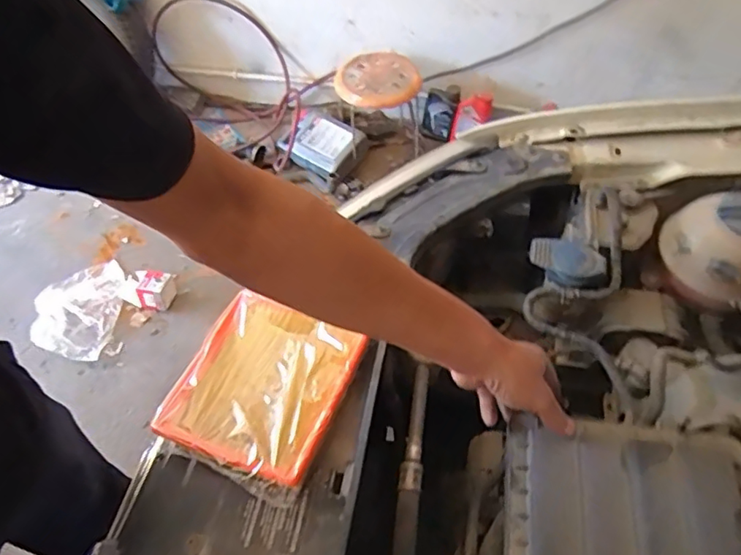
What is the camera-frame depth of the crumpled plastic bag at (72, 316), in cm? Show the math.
Edges: (90, 266), (89, 361)
Actual span parallel to the image plane: about 27.3 cm
Span in the image = sqrt((90 - 89)^2 + (361 - 266)^2) = 95 px
Focal length: about 560 px
Distance = focal length * actual span / span in the image = 560 * 27.3 / 95 = 160.9 cm
